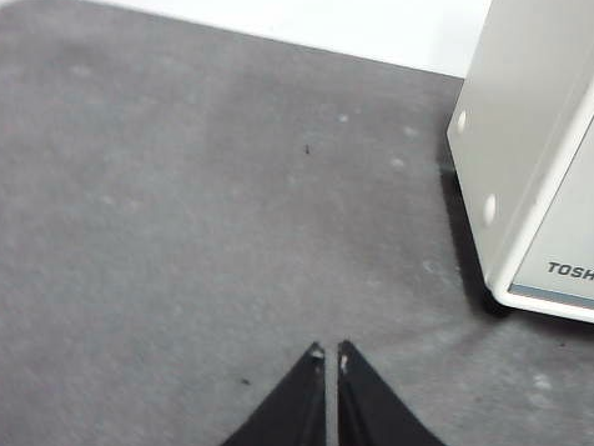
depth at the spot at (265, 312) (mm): 299
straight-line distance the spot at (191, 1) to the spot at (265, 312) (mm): 501
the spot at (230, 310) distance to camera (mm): 297
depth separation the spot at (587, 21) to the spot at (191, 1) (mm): 448
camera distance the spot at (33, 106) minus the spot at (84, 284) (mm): 154
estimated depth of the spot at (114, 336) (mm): 272
